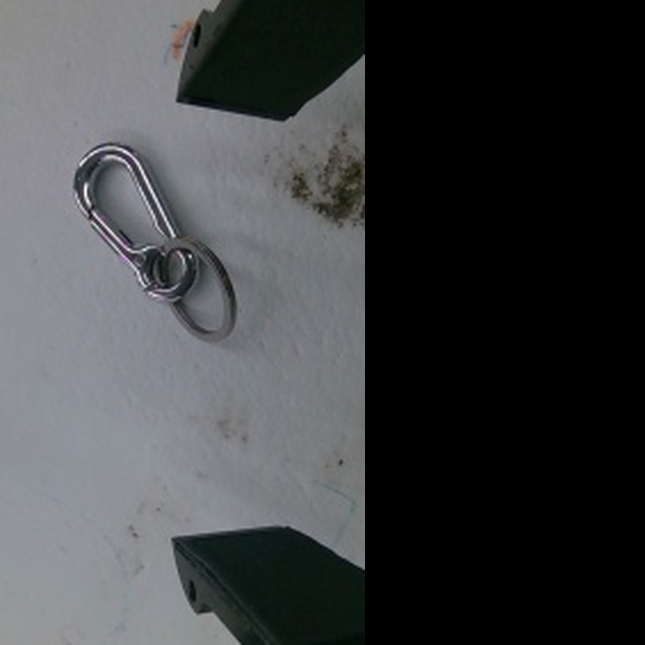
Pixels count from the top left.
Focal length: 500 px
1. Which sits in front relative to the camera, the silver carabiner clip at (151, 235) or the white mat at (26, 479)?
The nearer one is the silver carabiner clip.
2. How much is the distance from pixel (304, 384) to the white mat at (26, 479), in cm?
Somewhere around 11.0 centimetres.
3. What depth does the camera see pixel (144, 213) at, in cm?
Close to 14.9 centimetres.
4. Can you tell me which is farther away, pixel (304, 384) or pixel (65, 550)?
Looks like pixel (65, 550).
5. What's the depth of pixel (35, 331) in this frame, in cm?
16.8 centimetres, roughly.
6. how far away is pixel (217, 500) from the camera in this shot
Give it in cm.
Looks like 15.6 centimetres.
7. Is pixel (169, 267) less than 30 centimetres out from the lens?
yep
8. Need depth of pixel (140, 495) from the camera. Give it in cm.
Depth: 16.6 centimetres.
